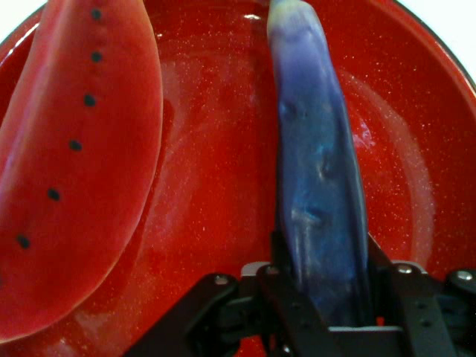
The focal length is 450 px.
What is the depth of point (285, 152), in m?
0.169
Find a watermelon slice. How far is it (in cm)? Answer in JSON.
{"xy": [82, 126], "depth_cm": 16.8}
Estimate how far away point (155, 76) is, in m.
0.206
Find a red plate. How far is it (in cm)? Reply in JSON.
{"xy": [207, 222], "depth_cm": 21.8}
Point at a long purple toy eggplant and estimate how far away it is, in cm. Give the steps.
Location: (321, 204)
Edge pixels: (278, 164), (356, 161)
Span in the image = √((356 - 278)² + (164 - 161)²) = 78 px
Real span ≈ 2.8 cm
Distance = focal length × real span / span in the image = 450 × 2.8 / 78 = 16.2 cm
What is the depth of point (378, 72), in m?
0.223
